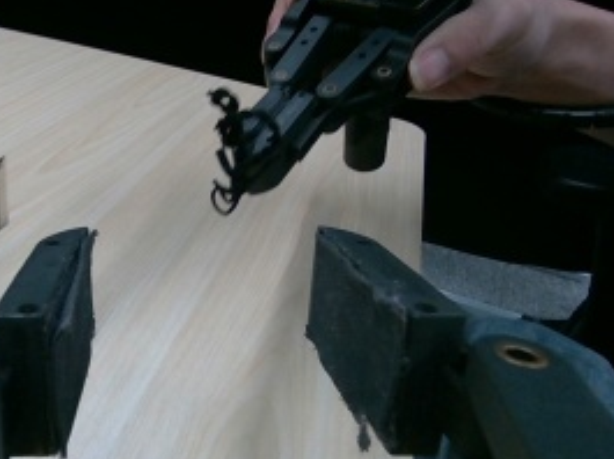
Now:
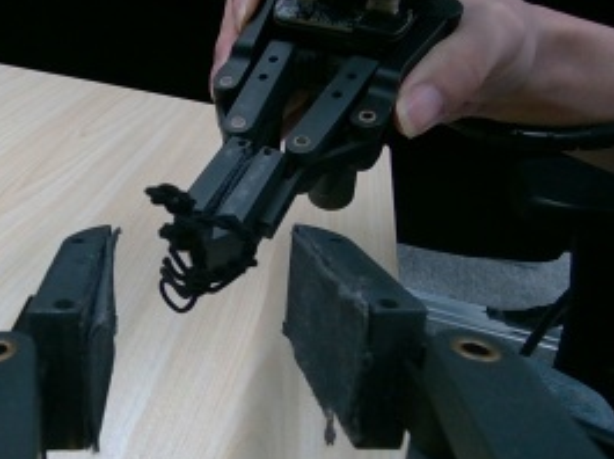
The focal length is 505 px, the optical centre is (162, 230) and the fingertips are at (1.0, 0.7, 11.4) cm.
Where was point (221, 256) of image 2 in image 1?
[258, 167]
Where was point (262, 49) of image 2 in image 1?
[306, 22]
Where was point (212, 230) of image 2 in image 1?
[253, 144]
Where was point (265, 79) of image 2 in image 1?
[305, 44]
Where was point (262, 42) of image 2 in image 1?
[306, 16]
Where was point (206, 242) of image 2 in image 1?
[248, 155]
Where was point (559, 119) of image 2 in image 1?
[576, 99]
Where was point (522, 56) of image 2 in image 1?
[531, 34]
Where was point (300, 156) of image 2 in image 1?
[327, 100]
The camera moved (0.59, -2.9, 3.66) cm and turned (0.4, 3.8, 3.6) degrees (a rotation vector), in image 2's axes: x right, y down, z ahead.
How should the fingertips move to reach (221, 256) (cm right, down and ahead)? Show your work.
Same point in image 1: (258, 167)
Lens distortion: small
Without the rotation = (258, 167) rotated by (-0.4, -3.8, -3.6) degrees = (220, 166)
Parallax in y = 166 - 256 = -90 px
Pixels from centre = 166 - 230 = -64 px
Depth = (focal length × move down - pixels from centre × move ahead) / parallax = (505 × (-2.9) - (-64) × 3.66) / (-90) = (-1464.5 - (-234.24)) / (-90) = -1230.26 / (-90) = 13.7 cm
Right of the camera = (x - centre x) × depth / focal length = (221 - 162) × 13.7 / 505 = 1.6 cm
Down from the camera = (y - centre y) × depth / focal length = (256 - 230) × 13.7 / 505 = 0.7 cm
From the fingertips = (right, down, depth) - fingertips = (1.6, 0.7, 13.7) - (1.0, 0.7, 11.4) = (0.6, 0.0, 2.3) cm
Would closing now pinch that exact spot? no
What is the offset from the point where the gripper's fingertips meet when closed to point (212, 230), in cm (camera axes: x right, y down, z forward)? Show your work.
Same point in image 1: (253, 144)
Lens distortion: small
Without the rotation = (253, 144) rotated by (-0.4, -3.8, -3.6) degrees = (213, 144)
Parallax in y = 144 - 230 = -86 px
Pixels from centre = 144 - 230 = -86 px
Depth = (focal length × move down - pixels from centre × move ahead) / parallax = (505 × (-2.9) - (-86) × 3.66) / (-86) = (-1464.5 - (-314.76)) / (-86) = -1149.74 / (-86) = 13.4 cm
Right of the camera = (x - centre x) × depth / focal length = (212 - 162) × 13.4 / 505 = 1.3 cm
Down from the camera = (y - centre y) × depth / focal length = (230 - 230) × 13.4 / 505 = 0.0 cm
From the fingertips = (right, down, depth) - fingertips = (1.3, 0.0, 13.4) - (1.0, 0.7, 11.4) = (0.3, -0.7, 2.0) cm
Would closing now pinch that exact spot? no
